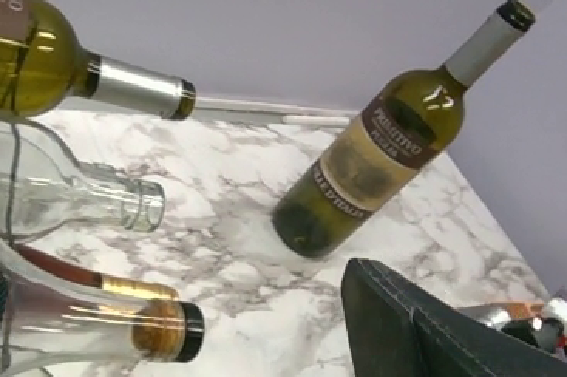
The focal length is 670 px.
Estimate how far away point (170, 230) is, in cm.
59.2
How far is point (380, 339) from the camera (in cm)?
12.4
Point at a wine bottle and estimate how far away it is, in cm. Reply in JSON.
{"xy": [396, 136], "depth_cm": 55.4}
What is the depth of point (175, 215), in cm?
60.6
